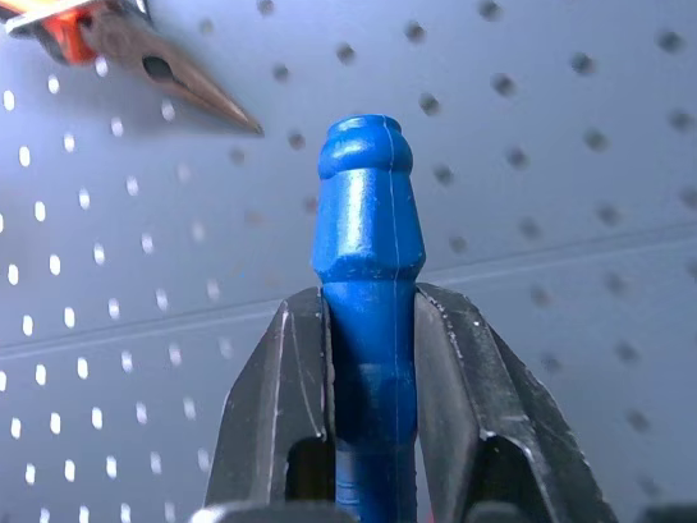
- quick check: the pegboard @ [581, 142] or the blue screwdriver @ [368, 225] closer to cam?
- The blue screwdriver, by the look of it.
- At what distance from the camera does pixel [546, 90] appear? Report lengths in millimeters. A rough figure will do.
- Around 161 millimetres.
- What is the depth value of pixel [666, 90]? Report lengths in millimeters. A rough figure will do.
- That's 156 millimetres.
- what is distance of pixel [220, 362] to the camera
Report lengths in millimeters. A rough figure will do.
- The depth is 189 millimetres.
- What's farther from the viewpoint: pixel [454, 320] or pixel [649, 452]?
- Pixel [649, 452] is further away.
